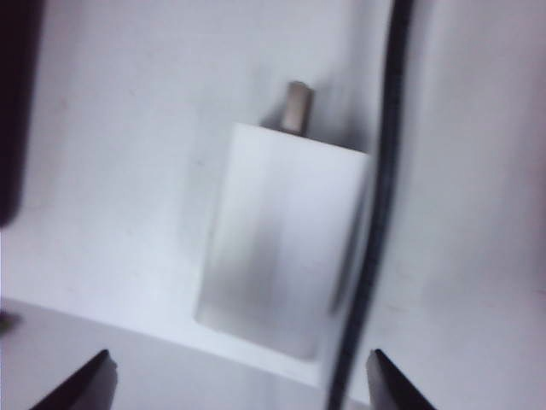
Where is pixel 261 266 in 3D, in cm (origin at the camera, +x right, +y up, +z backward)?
(-0.5, -2.0, -12.2)

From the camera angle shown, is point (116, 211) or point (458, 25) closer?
point (458, 25)

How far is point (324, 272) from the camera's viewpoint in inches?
4.68

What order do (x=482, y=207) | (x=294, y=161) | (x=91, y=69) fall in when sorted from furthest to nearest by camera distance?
1. (x=91, y=69)
2. (x=482, y=207)
3. (x=294, y=161)

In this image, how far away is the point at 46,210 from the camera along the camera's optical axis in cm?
17.4

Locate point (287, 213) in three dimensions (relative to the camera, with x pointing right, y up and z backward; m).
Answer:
(0.003, -0.003, -0.118)

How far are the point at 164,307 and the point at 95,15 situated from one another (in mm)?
123

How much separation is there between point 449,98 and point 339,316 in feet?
0.293

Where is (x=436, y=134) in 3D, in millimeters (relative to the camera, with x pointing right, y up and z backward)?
(55, 24, -136)

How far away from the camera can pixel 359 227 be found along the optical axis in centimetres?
14.6

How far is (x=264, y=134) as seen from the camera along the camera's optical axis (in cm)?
11.6

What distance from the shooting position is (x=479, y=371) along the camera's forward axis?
5.64 inches

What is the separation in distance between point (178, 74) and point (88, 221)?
0.246ft

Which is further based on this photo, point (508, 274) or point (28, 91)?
point (28, 91)

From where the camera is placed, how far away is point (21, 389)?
0.196 m

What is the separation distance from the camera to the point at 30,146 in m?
0.170

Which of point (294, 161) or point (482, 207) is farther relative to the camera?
point (482, 207)

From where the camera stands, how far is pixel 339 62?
14.0cm

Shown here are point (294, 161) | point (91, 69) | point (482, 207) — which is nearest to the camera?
point (294, 161)

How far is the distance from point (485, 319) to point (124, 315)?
14.7cm

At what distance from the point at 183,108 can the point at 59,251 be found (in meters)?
0.088

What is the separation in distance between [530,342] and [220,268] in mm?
113

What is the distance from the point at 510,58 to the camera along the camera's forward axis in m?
0.128
